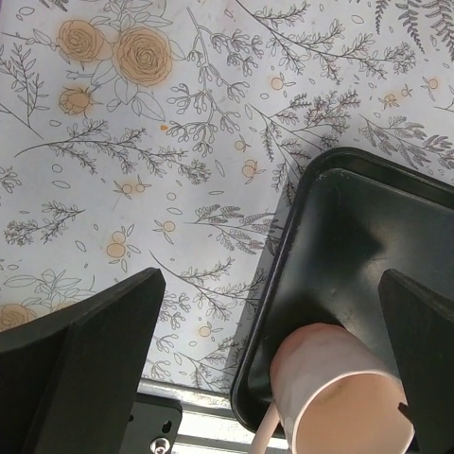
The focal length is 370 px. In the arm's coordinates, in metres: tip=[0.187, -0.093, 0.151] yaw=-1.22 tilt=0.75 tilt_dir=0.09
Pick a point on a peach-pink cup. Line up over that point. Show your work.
Peach-pink cup: at (337, 397)
Going straight down, the gripper lands at: (230, 227)
Gap right in the image ≈ 0.086 m
Gap up in the image ≈ -0.149 m
Image right, in the arm's axes = (cos(yaw), sin(yaw)) = (cos(-1.22), sin(-1.22)) = (0.344, -0.939)
Image up, in the arm's axes = (-sin(yaw), cos(yaw)) = (0.939, 0.344)
Move = gap right · image right + gap up · image up = 0.086 · (0.344, -0.939) + (-0.149) · (0.939, 0.344) = (-0.110, -0.132) m
Goal = tip + move = (0.187, -0.093) + (-0.110, -0.132) = (0.077, -0.225) m
Distance to move = √((-0.110)² + (-0.132)²) = 0.172 m
Already lined up (within 0.02 m)? 0.172 ≥ 0.02, so no
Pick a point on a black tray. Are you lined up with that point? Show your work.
Black tray: at (368, 217)
Going straight down, the gripper lands at: (230, 227)
Gap right in the image ≈ 0.116 m
Gap up in the image ≈ 0.005 m
Image right, in the arm's axes = (cos(yaw), sin(yaw)) = (cos(-1.22), sin(-1.22)) = (0.344, -0.939)
Image up, in the arm's axes = (-sin(yaw), cos(yaw)) = (0.939, 0.344)
Move = gap right · image right + gap up · image up = 0.116 · (0.344, -0.939) + 0.005 · (0.939, 0.344) = (0.045, -0.107) m
Goal = tip + move = (0.187, -0.093) + (0.045, -0.107) = (0.232, -0.200) m
Distance to move = √(0.045² + (-0.107)²) = 0.116 m
Lined up (within 0.02 m)? 0.116 ≥ 0.02, so no
